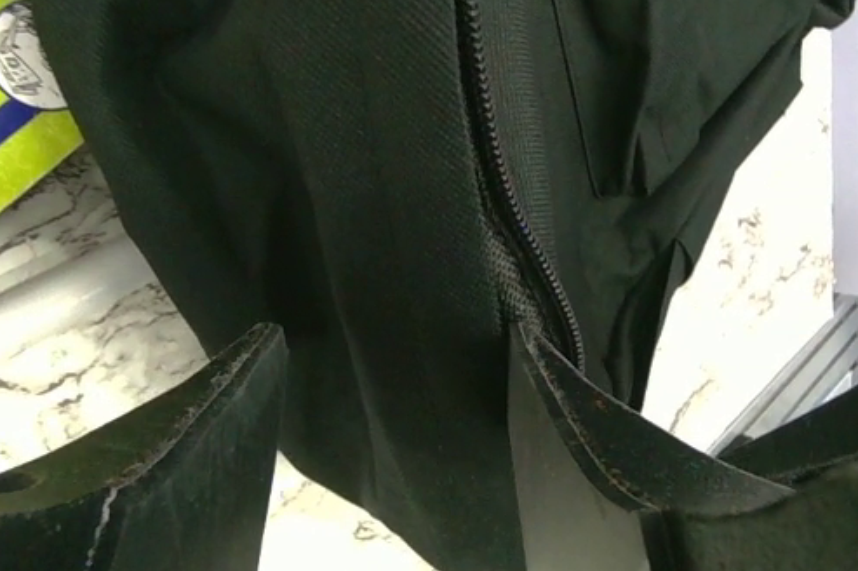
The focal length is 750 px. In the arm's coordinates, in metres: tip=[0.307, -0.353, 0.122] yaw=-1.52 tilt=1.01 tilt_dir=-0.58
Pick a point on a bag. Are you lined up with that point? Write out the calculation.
Bag: pixel (420, 35)
Where the gripper would land, going straight down: (393, 340)
Error right in the picture ≈ -0.014 m (as if seen from straight overhead; perspective puts the point's pixel right of the landing spot)
Error up in the picture ≈ 0.055 m
Picture right, in the arm's axes = (cos(yaw), sin(yaw)) = (cos(-1.52), sin(-1.52)) = (0.051, -0.999)
Picture up, in the arm's axes = (-sin(yaw), cos(yaw)) = (0.999, 0.051)
Move = error right · picture right + error up · picture up = -0.014 · (0.051, -0.999) + 0.055 · (0.999, 0.051) = (0.054, 0.017) m
New position = tip + move = (0.307, -0.353) + (0.054, 0.017) = (0.361, -0.336) m
Length of the move = √(0.054² + 0.017²) = 0.057 m
Lined up (within 0.02 m)? 0.057 ≥ 0.02, so no
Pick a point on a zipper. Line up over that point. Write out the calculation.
Zipper: pixel (502, 192)
Where the gripper would land, going straight down: (393, 340)
Error right in the picture ≈ 0.003 m
Error up in the picture ≈ 0.030 m
Picture right, in the arm's axes = (cos(yaw), sin(yaw)) = (cos(-1.52), sin(-1.52)) = (0.051, -0.999)
Picture up, in the arm's axes = (-sin(yaw), cos(yaw)) = (0.999, 0.051)
Move = error right · picture right + error up · picture up = 0.003 · (0.051, -0.999) + 0.030 · (0.999, 0.051) = (0.030, -0.001) m
New position = tip + move = (0.307, -0.353) + (0.030, -0.001) = (0.337, -0.354) m
Length of the move = √(0.030² + (-0.001)²) = 0.030 m
Lined up already (within 0.02 m)? 0.030 ≥ 0.02, so no
